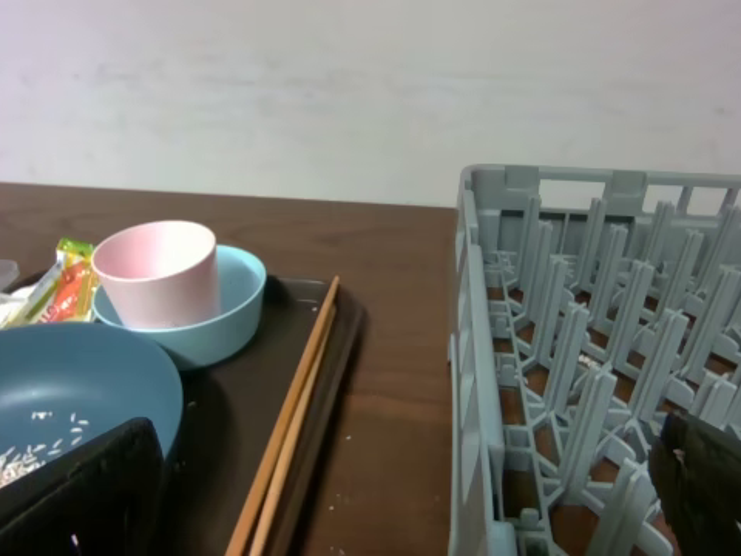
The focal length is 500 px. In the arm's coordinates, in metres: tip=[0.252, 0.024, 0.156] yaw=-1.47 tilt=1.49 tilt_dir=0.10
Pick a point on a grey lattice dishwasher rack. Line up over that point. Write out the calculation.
Grey lattice dishwasher rack: pixel (635, 311)
Going straight down, the gripper lands: below the image
Offset right in the image ≈ 0.155 m
Offset up in the image ≈ 0.209 m
Image right, in the arm's axes = (cos(yaw), sin(yaw)) = (cos(-1.47), sin(-1.47)) = (0.101, -0.995)
Image up, in the arm's axes = (-sin(yaw), cos(yaw)) = (0.995, 0.101)
Move = offset right × image right + offset up × image up = 0.155 × (0.101, -0.995) + 0.209 × (0.995, 0.101) = (0.224, -0.133) m
Target = tip + move = (0.252, 0.024) + (0.224, -0.133) = (0.476, -0.109) m
Distance to move = √(0.224² + (-0.133)²) = 0.261 m
Lined up already (within 0.02 m)? 0.261 ≥ 0.02, so no
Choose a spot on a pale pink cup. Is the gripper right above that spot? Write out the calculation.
Pale pink cup: pixel (158, 257)
Going straight down, the gripper lands: below the image
Offset right in the image ≈ -0.168 m
Offset up in the image ≈ 0.244 m
Image right, in the arm's axes = (cos(yaw), sin(yaw)) = (cos(-1.47), sin(-1.47)) = (0.101, -0.995)
Image up, in the arm's axes = (-sin(yaw), cos(yaw)) = (0.995, 0.101)
Move = offset right × image right + offset up × image up = -0.168 × (0.101, -0.995) + 0.244 × (0.995, 0.101) = (0.226, 0.192) m
Target = tip + move = (0.252, 0.024) + (0.226, 0.192) = (0.478, 0.216) m
Distance to move = √(0.226² + 0.192²) = 0.297 m
Lined up (within 0.02 m)? 0.297 ≥ 0.02, so no
